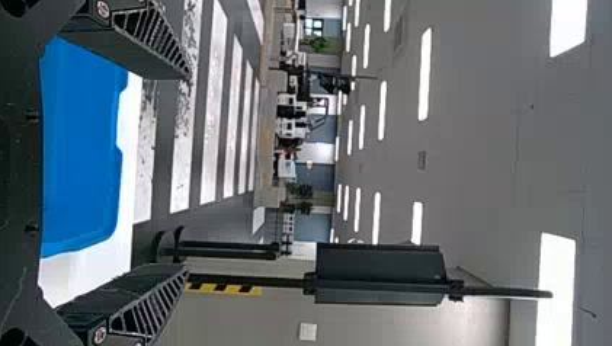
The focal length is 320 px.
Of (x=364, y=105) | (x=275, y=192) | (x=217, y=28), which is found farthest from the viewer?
(x=364, y=105)

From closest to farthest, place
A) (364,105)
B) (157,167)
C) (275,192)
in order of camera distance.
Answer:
(157,167)
(275,192)
(364,105)

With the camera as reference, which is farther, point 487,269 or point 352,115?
point 352,115

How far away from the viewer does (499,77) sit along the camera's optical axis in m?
2.62

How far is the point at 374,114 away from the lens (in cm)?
717.7

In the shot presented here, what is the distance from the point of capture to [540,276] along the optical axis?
206.2cm

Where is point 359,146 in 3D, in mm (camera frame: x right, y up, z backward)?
(1486, 746, -8703)

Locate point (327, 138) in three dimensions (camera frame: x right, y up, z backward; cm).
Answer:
(77.3, 121.4, -1117.0)

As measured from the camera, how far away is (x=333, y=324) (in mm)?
2325

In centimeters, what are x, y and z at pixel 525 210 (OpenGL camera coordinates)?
(157.9, -26.7, -224.0)

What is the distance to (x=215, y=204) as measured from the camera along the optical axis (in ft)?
12.13

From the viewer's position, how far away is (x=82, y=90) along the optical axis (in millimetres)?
391

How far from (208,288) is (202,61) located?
206.6 centimetres

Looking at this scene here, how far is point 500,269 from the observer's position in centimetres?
248.7

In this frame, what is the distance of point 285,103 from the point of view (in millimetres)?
8445

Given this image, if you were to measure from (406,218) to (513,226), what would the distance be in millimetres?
2395

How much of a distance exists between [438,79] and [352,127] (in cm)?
595.7

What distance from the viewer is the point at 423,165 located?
4193 millimetres

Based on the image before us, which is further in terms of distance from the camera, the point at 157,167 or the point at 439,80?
the point at 439,80

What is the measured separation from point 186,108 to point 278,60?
5.30m

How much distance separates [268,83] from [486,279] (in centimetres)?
557.7

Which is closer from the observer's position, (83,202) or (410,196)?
(83,202)

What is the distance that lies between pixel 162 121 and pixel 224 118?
1.67m
